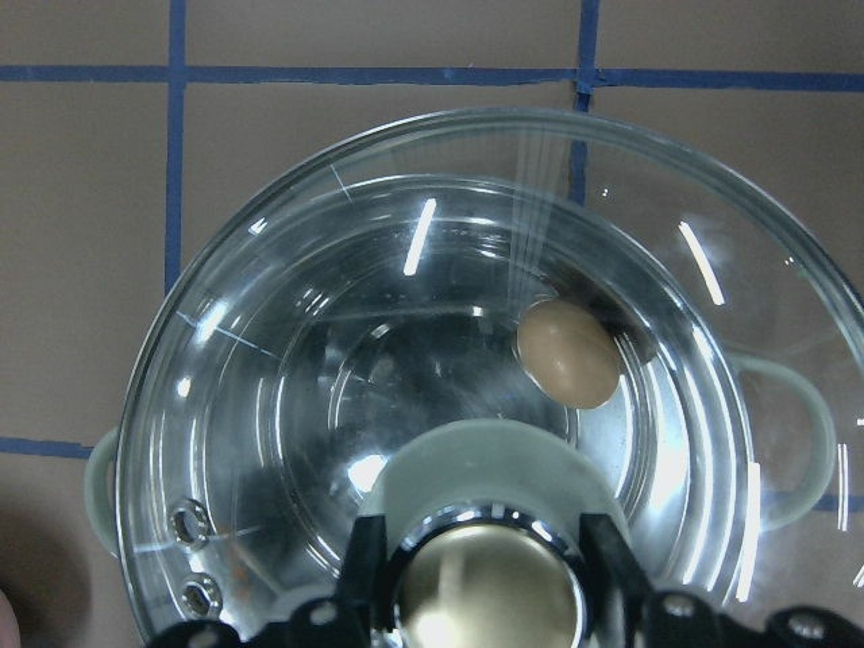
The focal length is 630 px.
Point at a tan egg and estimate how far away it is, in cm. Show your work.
Position in the image: (569, 351)
Endpoints: (530, 309), (608, 399)
Size in pixels = sqrt((608 - 530)^2 + (399 - 309)^2) = 119 px
Real size ≈ 5.5 cm
Distance from the camera = focal length * real size / size in pixels = 630 * 5.5 / 119 = 29.1 cm
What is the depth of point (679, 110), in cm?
35.2
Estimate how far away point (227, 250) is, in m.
0.21
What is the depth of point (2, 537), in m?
0.41
